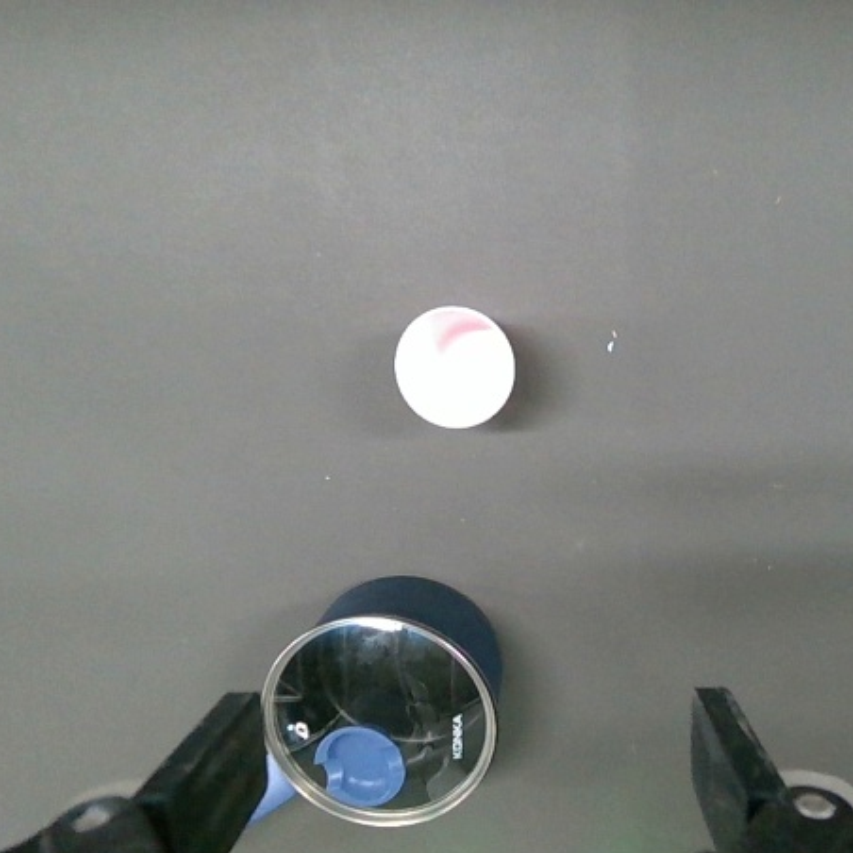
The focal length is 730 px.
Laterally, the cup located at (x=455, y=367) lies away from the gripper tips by 37 mm left.
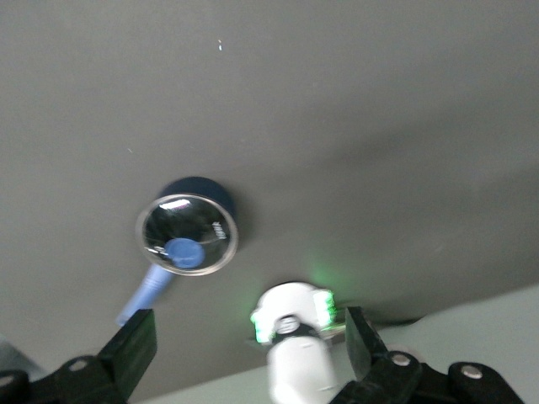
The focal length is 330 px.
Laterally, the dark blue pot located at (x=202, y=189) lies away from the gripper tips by 115 mm left.
